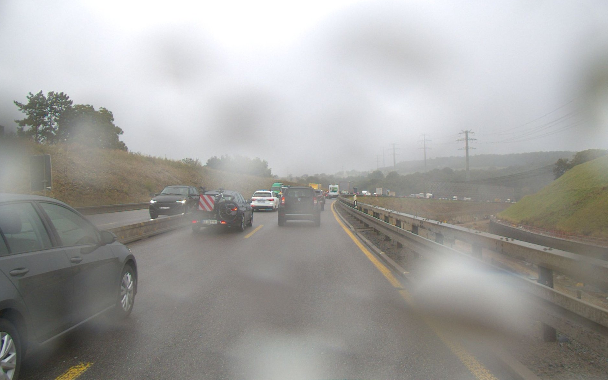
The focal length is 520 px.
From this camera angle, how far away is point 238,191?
56.0 feet

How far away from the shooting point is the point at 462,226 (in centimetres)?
771

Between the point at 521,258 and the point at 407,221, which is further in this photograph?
the point at 407,221

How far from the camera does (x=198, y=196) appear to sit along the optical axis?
1686cm

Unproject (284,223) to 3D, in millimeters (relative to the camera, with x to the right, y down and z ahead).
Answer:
(-804, 1308, 21172)

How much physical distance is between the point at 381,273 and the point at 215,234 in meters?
8.48

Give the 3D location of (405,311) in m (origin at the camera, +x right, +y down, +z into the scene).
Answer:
(1.30, 1.48, 6.67)

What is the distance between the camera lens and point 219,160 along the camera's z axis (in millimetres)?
17047

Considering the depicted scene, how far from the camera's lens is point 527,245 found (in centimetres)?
562

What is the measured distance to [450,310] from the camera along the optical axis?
660 centimetres

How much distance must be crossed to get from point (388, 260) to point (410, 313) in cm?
454

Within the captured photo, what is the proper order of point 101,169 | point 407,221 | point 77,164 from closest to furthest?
point 407,221 < point 77,164 < point 101,169

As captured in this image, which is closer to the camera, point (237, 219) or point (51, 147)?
point (237, 219)

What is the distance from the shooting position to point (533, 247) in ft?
17.1

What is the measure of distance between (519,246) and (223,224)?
40.4 feet

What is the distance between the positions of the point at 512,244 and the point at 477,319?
3.01ft

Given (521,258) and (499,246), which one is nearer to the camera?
(521,258)

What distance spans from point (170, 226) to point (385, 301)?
12.8m

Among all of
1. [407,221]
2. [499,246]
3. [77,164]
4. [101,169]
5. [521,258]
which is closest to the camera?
[521,258]

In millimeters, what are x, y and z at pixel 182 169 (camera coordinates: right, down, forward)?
(-3888, -635, 16764)

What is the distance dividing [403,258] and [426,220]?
1.49m

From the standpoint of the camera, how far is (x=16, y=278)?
12.2ft

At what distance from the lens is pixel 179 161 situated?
54.8ft
